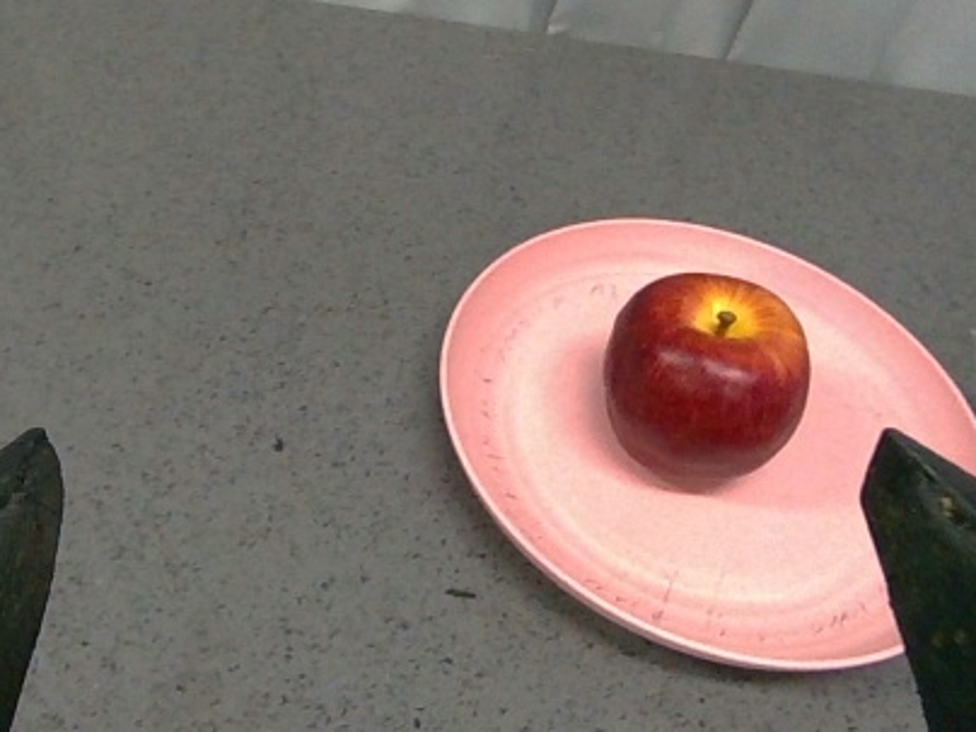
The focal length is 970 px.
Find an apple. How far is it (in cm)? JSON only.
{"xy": [706, 370], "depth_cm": 35.2}
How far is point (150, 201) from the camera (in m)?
0.514
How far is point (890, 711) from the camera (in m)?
0.340
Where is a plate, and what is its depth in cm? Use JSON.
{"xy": [754, 573], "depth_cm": 37.1}
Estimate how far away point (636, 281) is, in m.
0.475
